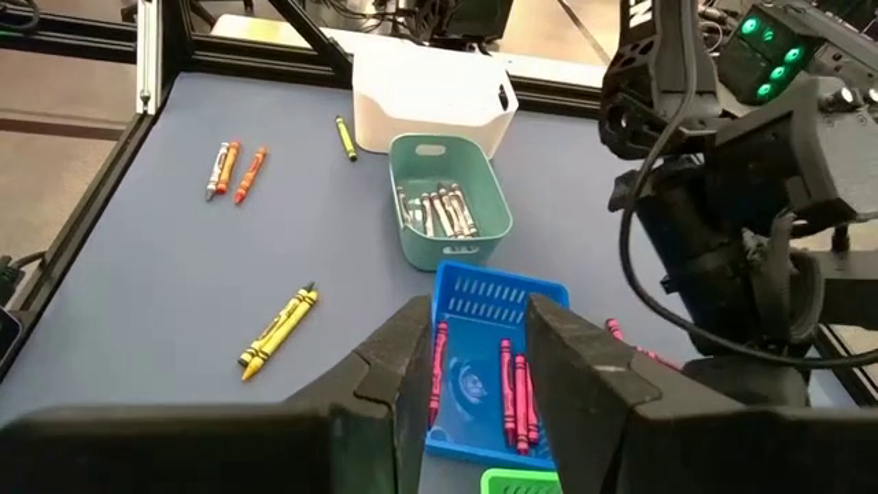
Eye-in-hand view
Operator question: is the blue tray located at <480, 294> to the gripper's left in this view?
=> no
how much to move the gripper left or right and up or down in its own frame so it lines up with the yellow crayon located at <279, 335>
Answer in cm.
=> 13.6 centimeters to the left, then 13.7 centimeters down
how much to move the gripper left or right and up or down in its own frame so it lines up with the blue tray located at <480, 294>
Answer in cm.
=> 2.8 centimeters to the right, then 12.0 centimeters down
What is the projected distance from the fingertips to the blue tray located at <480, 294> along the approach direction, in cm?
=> 25.1 centimeters
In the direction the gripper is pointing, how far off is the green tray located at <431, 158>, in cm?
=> 41.3 centimeters
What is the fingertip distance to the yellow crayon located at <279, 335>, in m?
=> 0.286 meters
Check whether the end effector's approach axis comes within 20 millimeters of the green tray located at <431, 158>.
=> no
